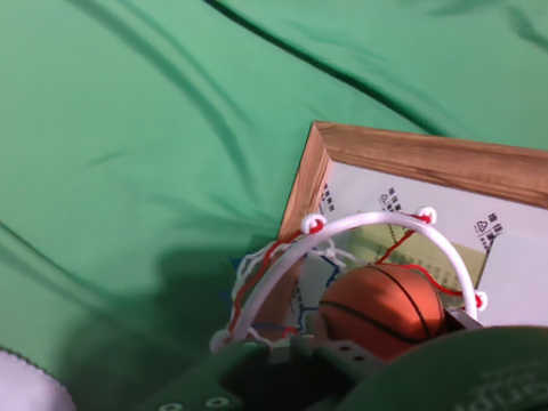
depth diff the spot at (300, 97) - the spot at (370, 210) ... 5.7 cm
distance camera to the spot at (62, 364) ... 41.0 cm
viewer distance to the spot at (528, 240) ... 27.7 cm
